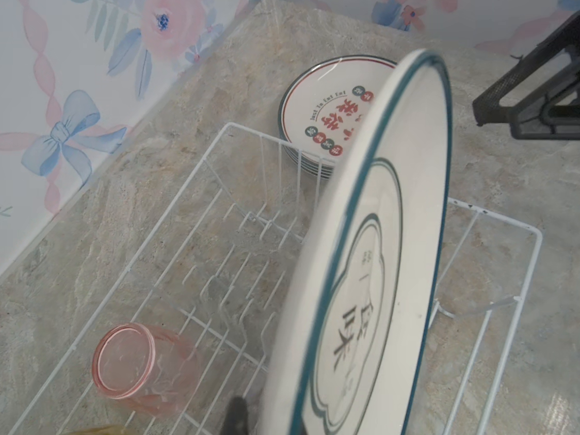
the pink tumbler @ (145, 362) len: 111 millimeters.
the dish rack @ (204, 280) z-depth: 462 millimeters.
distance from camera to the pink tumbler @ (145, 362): 314 millimeters.
